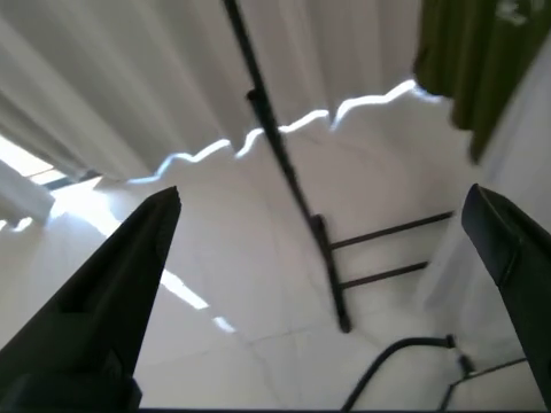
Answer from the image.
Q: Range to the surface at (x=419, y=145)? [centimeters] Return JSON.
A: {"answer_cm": 136.2}
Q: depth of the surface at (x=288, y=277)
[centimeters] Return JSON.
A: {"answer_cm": 122.5}
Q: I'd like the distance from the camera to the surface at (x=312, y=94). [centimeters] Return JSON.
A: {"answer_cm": 145.4}
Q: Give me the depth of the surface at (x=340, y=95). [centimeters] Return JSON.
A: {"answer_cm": 148.6}
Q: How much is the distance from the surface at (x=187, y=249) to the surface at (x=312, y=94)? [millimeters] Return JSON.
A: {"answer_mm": 765}
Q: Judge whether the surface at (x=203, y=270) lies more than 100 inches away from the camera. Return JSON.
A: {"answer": false}
